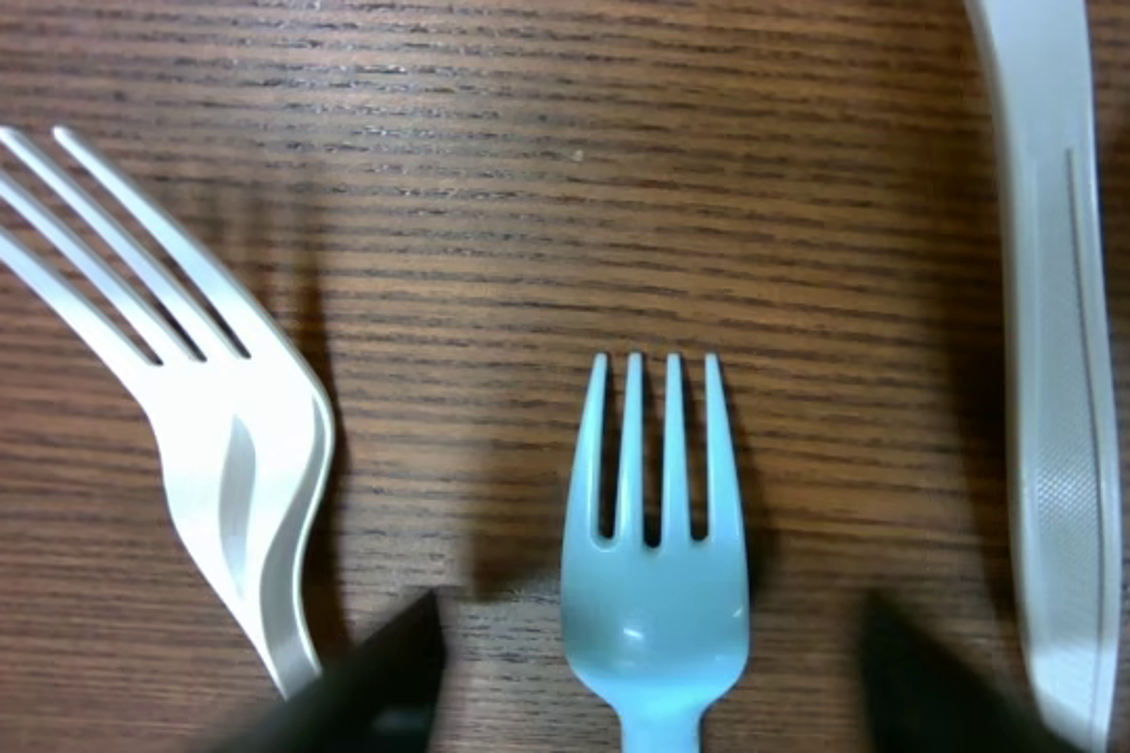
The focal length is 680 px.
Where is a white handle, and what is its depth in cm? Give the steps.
Position in the image: (1030, 32)
Edge pixels: (1009, 377), (1109, 369)
Size in pixels = √((1109 − 1009)² + (377 − 369)²) = 100 px
Physical size ≈ 1.1 cm
Distance from the camera = focal length × physical size / size in pixels = 680 × 1.1 / 100 = 7.5 cm
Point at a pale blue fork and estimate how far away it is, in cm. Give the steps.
Position in the image: (653, 599)
Edge pixels: (563, 553), (743, 553)
Size in pixels = 743 − 563 = 180 px
Physical size ≈ 2.4 cm
Distance from the camera = focal length × physical size / size in pixels = 680 × 2.4 / 180 = 9.1 cm
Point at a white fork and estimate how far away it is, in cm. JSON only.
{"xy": [235, 406], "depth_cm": 9.0}
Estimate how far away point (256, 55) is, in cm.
8.2
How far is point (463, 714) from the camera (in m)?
0.111
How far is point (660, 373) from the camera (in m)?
0.091
